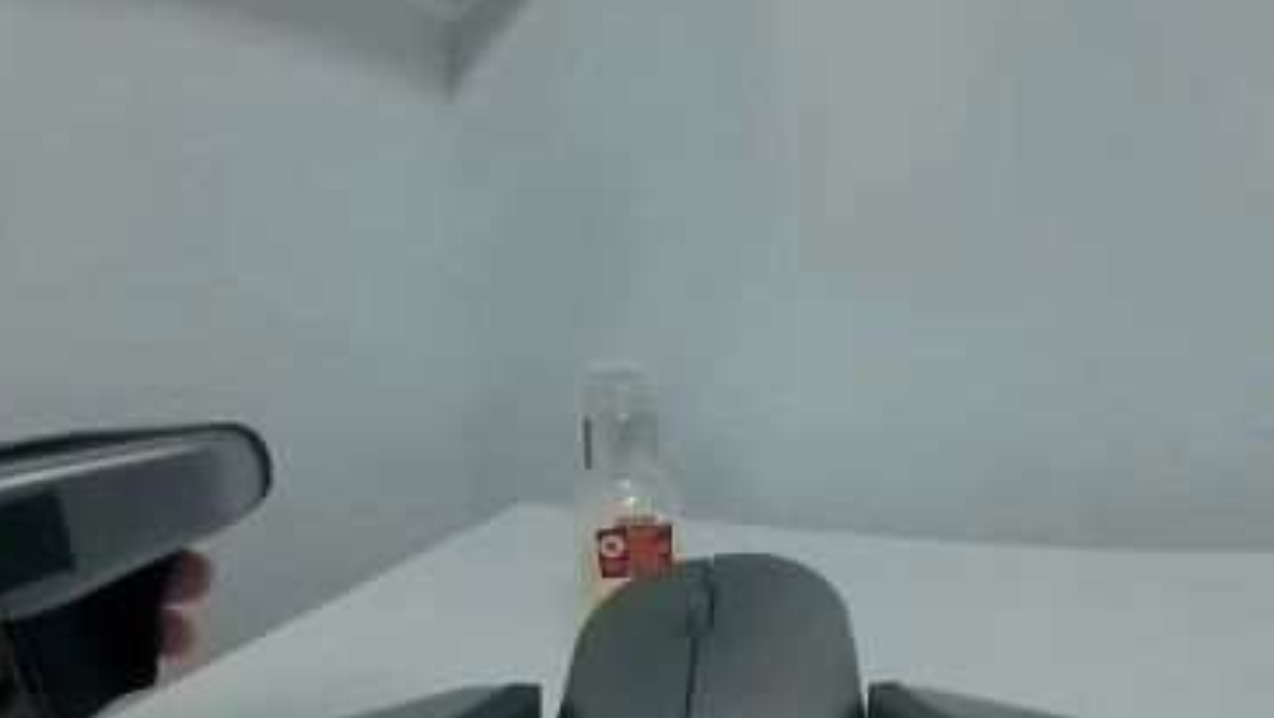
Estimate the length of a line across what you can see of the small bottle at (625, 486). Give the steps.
Real span ≈ 5.3 cm
Edge pixels: (579, 486), (673, 486)
Span in the image = 673 − 579 = 94 px
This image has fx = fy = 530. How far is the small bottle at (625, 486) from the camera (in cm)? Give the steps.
Distance = focal length × real span / span in the image = 530 × 5.3 / 94 = 29.9 cm
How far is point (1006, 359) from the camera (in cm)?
62.1
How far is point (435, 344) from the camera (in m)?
0.91
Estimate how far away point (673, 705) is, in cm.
8.5
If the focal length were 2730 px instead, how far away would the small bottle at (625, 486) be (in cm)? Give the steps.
Distance = focal length × real span / span in the image = 2730 × 5.3 / 94 = 153.9 cm
